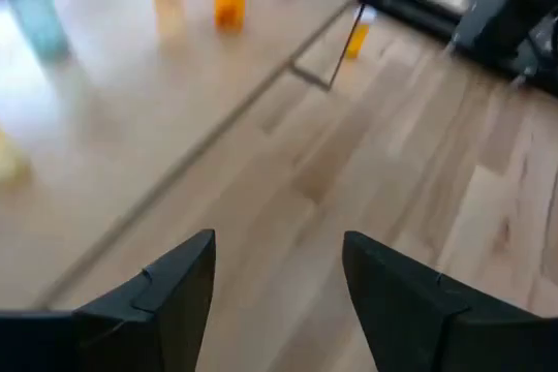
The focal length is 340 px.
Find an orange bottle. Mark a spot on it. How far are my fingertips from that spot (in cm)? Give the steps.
Where the fingertips would meet: at (286, 247), depth ≈ 11.0 cm
Orange bottle: at (234, 22), depth ≈ 25.5 cm
Ahead = object depth - fingertip depth = 25.5 - 11.0 = 14.5 cm
Right of the fingertips ≈ -2.6 cm
Down from the fingertips ≈ -14.6 cm
Distance = sqrt(ahead^2 + right^2 + down^2) = sqrt(14.5^2 + (-2.6)^2 + (-14.6)^2) = 20.7 cm
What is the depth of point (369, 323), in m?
0.09
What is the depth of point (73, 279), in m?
0.16
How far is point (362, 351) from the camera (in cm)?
28.9
